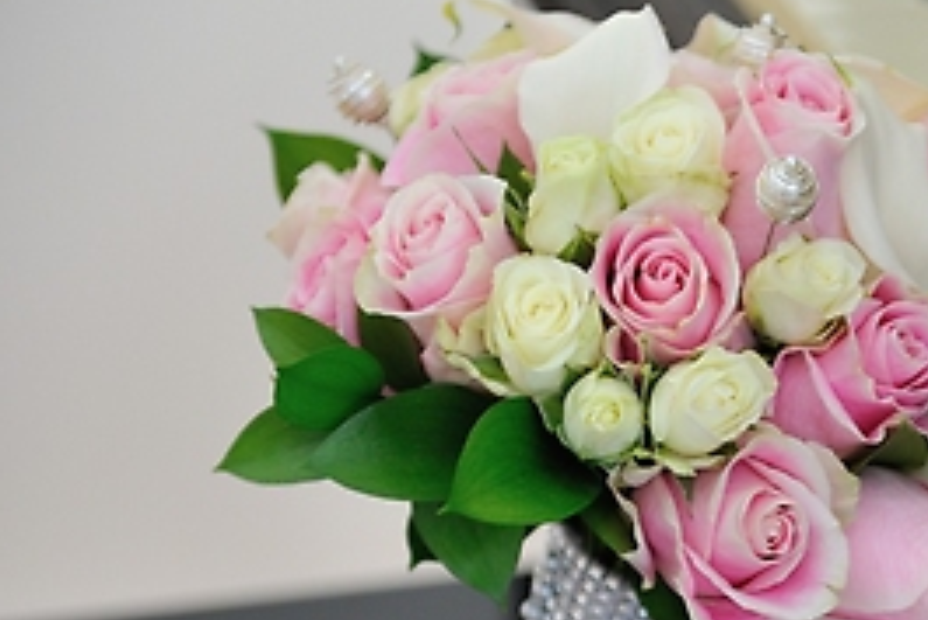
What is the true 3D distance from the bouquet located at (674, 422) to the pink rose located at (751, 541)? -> Just about 3.1 cm.
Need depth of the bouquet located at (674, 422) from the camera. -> Close to 88.2 cm.
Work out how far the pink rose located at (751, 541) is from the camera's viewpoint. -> Somewhere near 88.6 cm.
